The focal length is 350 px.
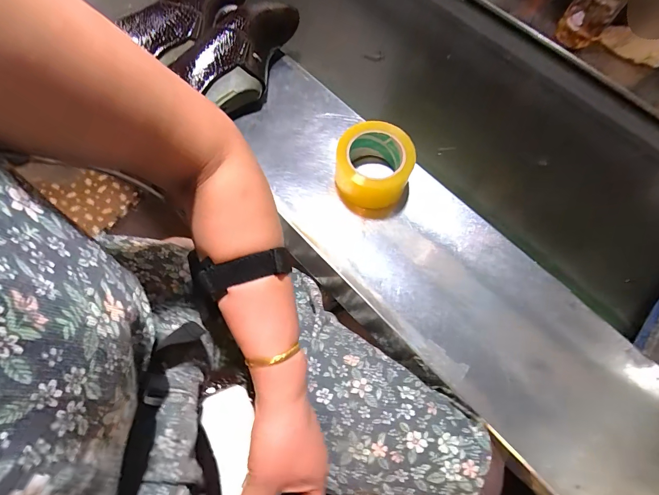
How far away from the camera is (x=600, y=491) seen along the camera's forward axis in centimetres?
39.7

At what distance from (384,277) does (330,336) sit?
0.116 meters

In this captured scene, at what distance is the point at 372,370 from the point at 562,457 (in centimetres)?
25.3

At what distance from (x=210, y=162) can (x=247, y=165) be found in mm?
30

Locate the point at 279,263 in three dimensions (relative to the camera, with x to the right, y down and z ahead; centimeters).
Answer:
(-4.2, 1.4, 29.4)

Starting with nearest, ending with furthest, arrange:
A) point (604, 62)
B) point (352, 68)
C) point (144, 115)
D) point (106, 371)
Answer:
point (106, 371)
point (144, 115)
point (604, 62)
point (352, 68)

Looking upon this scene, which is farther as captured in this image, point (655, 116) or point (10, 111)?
point (655, 116)

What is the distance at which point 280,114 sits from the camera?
0.587m

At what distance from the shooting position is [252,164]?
292 mm

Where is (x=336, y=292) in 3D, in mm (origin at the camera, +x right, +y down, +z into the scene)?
(10, 67, 512)

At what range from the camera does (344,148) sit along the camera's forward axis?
493 mm

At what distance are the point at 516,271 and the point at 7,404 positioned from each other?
0.537 m

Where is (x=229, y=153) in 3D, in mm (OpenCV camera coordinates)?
(-78, -74, 273)

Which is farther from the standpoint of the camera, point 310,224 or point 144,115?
point 310,224

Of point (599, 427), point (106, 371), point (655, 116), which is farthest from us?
point (655, 116)

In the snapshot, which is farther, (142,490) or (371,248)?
(371,248)

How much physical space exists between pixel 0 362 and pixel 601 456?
1.869 feet

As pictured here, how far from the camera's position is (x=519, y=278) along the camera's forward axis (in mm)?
494

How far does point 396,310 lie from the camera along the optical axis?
1.536ft

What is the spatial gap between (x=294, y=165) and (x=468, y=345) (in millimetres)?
364

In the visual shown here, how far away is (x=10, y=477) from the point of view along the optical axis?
0.481 ft

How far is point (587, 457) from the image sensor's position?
41.3 cm

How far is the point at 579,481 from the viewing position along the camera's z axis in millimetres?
402
